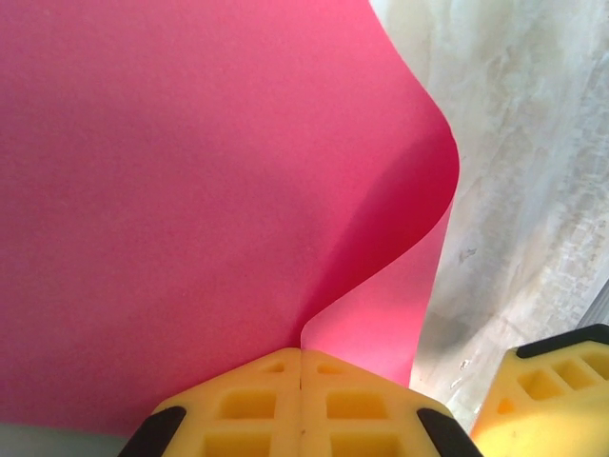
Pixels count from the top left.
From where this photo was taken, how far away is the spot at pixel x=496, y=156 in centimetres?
14.3 centimetres
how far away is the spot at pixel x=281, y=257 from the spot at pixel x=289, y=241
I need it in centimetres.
0.4 centimetres
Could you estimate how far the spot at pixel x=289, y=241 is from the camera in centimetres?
7.9 centimetres
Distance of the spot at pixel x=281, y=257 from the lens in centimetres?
7.8 centimetres
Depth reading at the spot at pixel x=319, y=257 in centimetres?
8.6 centimetres
